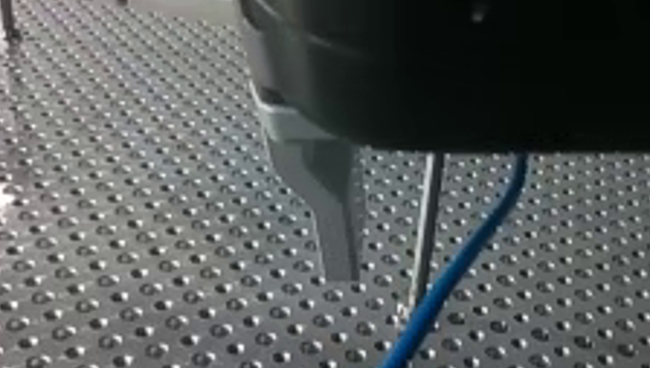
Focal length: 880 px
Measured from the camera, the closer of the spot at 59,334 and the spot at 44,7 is the spot at 59,334.
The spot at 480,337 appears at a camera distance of 39.8cm.
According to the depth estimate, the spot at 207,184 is 50.6cm from the camera.
